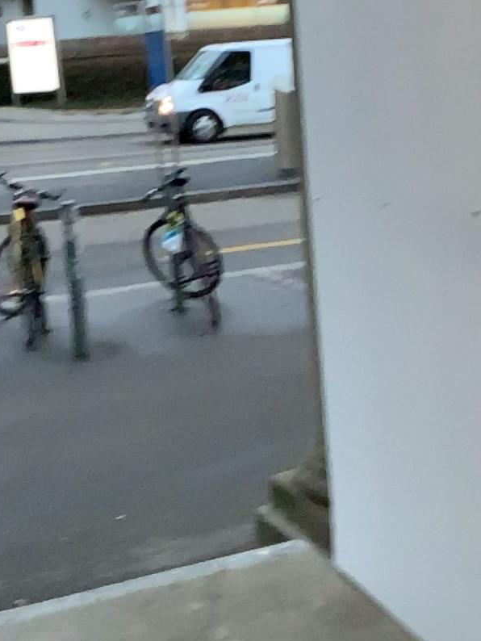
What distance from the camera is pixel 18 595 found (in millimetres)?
4307

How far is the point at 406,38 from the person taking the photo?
2.95 m

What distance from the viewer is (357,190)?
10.8 ft

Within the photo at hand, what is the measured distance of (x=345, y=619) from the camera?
336 cm

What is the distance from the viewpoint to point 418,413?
3.18 metres

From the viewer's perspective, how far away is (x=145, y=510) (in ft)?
15.7

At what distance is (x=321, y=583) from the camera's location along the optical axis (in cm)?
359
